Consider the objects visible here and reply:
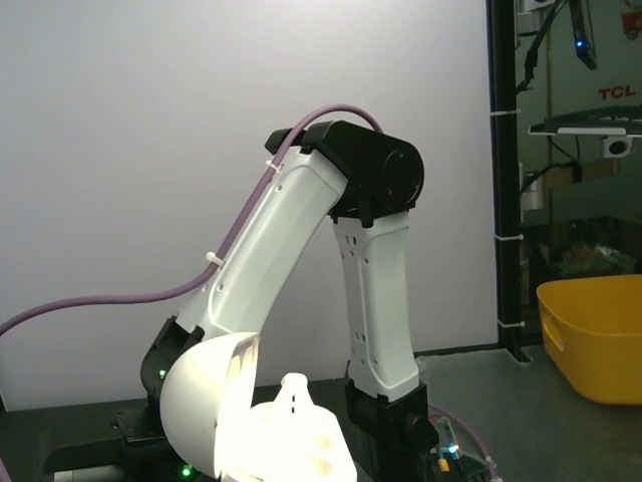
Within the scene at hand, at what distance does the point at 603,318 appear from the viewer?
0.763 metres

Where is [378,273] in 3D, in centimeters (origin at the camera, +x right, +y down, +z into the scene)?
(5.3, 3.1, 41.7)

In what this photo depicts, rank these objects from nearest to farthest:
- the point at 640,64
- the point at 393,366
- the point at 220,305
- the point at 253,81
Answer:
the point at 220,305, the point at 393,366, the point at 253,81, the point at 640,64

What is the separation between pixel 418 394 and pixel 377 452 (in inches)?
3.42

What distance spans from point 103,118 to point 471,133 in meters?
0.616

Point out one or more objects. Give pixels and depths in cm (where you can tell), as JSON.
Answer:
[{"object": "yellow bin", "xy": [628, 336], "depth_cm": 58.5}, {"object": "case", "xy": [287, 442]}]

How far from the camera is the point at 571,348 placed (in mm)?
642

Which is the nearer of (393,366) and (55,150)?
(393,366)

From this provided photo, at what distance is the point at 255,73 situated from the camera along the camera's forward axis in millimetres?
706

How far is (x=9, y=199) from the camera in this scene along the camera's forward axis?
29.03 inches

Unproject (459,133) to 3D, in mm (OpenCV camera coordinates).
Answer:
(226, -177, 737)

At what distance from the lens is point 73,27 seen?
26.70 inches

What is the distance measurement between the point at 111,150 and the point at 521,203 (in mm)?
693

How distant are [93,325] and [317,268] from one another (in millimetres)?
438

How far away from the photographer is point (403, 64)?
0.710 metres

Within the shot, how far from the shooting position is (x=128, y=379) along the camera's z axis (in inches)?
32.01

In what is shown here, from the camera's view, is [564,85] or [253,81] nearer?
[253,81]

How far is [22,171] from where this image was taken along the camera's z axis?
72.7cm
